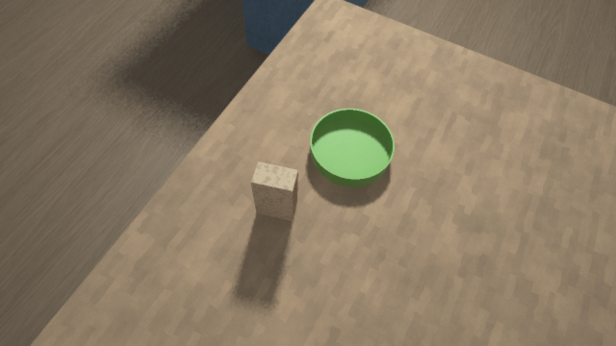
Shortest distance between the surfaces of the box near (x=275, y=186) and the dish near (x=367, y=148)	5.1 centimetres
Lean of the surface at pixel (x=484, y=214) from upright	90 deg
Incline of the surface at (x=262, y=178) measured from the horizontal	0 deg
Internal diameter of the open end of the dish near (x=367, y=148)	11.0 centimetres
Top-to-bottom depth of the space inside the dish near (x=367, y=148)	2.0 centimetres
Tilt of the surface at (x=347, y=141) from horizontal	0 deg
